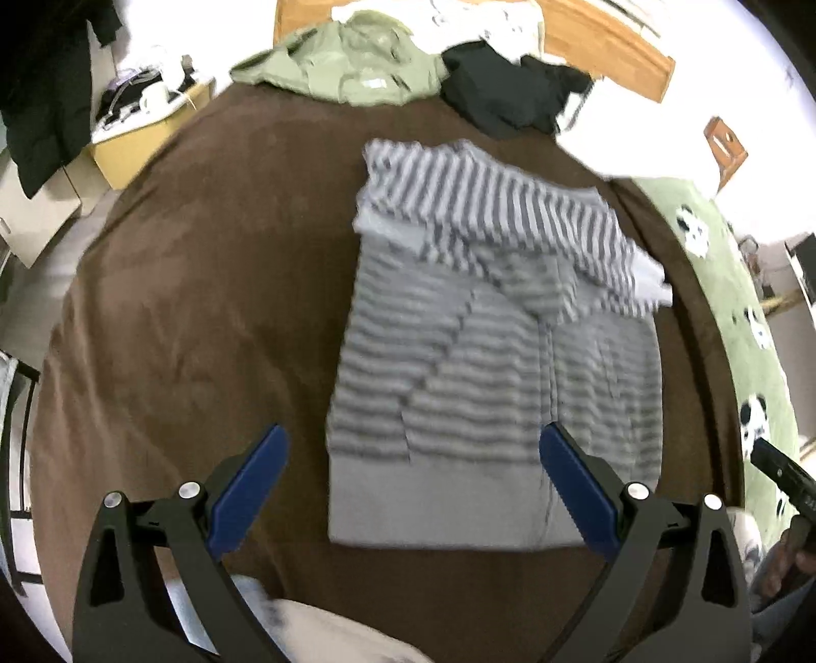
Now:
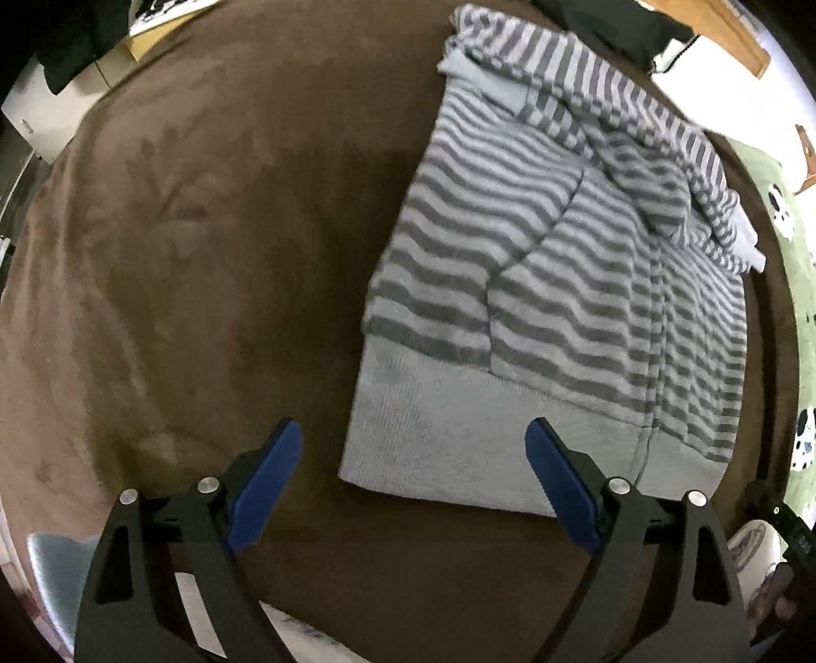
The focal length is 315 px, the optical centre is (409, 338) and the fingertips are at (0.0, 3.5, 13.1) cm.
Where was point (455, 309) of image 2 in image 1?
[381, 431]
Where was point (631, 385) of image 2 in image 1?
[525, 450]
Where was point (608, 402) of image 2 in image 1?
[506, 467]
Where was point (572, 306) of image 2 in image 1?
[466, 409]
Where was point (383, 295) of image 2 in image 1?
[335, 430]
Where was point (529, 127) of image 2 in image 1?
[429, 264]
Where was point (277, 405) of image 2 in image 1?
[281, 509]
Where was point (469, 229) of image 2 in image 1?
[384, 374]
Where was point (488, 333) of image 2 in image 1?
[405, 441]
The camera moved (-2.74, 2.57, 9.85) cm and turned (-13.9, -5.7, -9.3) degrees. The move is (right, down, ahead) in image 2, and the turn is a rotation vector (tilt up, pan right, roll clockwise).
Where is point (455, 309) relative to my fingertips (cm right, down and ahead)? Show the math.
Match in image 1: (381, 431)
Lens distortion: small
Corrected for the turn = (381, 431) rotated by (13.9, 5.7, 9.3) degrees = (405, 349)
Disparity in x = 405 - 455 = -50 px
Pixels from centre = 405 - 409 = -4 px
Depth = (focal length * move right - pixels from centre * move ahead) / disparity = (315 * (-2.74) - (-4) * 9.85) / (-50) = (-863.1 - (-39.4)) / (-50) = -823.7 / (-50) = 16.5 cm
Right of the camera = (x - centre x) * depth / focal length = (455 - 409) * 16.5 / 315 = 2.4 cm
Down from the camera = (y - centre y) * depth / focal length = (309 - 338) * 16.5 / 315 = -1.5 cm
From the fingertips = (right, down, depth) - fingertips = (2.4, -1.5, 16.5) - (0.0, 3.5, 13.1) = (2.4, -5.0, 3.4) cm
If I closed now, would that point be between the fingertips? no
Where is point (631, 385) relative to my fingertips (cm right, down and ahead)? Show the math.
Match in image 1: (525, 450)
Lens distortion: too large to triangulate
Depth ~ 17.2 cm
Right of the camera ~ 15.0 cm
Down from the camera ~ 3.2 cm
From the fingertips = (right, down, depth) - fingertips = (15.0, 3.2, 17.2) - (0.0, 3.5, 13.1) = (15.0, -0.3, 4.1) cm
If I closed now, would that point be between the fingertips? no
